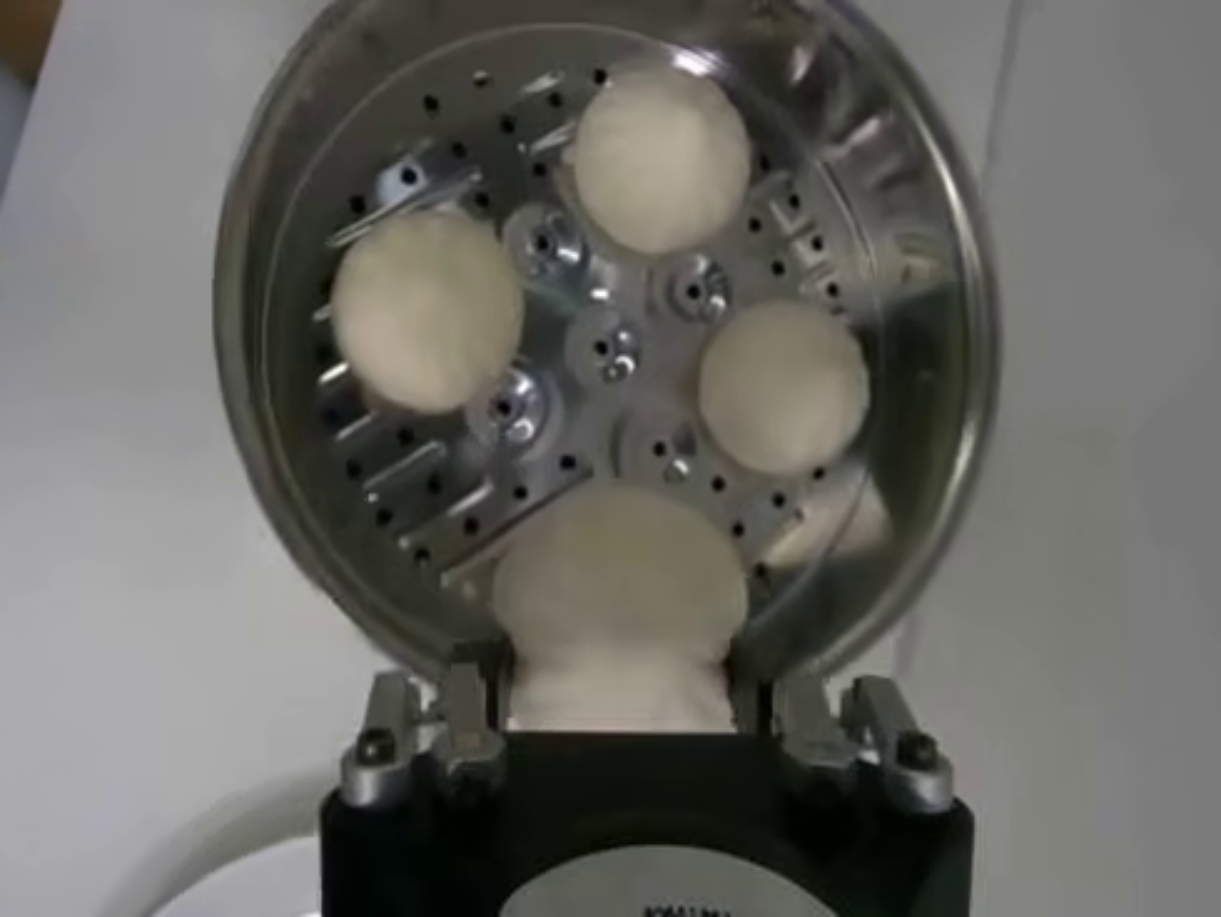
Width-wise, the small round off-white baozi at pixel (x=429, y=305) comes in at 7.3 centimetres.
